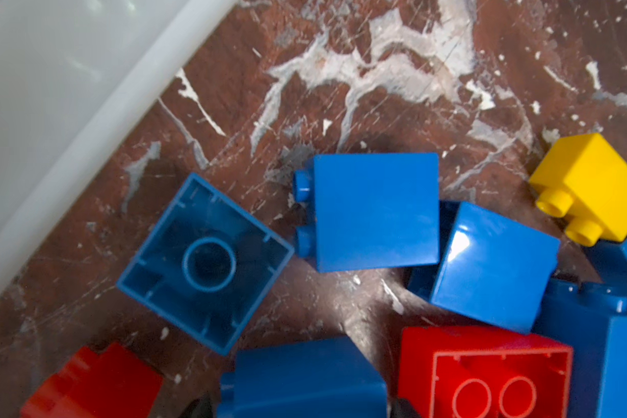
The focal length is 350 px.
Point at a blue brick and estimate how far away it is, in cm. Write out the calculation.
Pixel: (208, 263)
Endpoints: (170, 321), (244, 210)
Apparent span = sqrt((244 - 170)^2 + (321 - 210)^2) = 133 px
Physical span: about 3.2 cm
Distance = focal length * physical span / apparent span = 350 * 3.2 / 133 = 8.4 cm
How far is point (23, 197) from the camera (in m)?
0.068
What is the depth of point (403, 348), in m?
0.114
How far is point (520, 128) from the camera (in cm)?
12.5
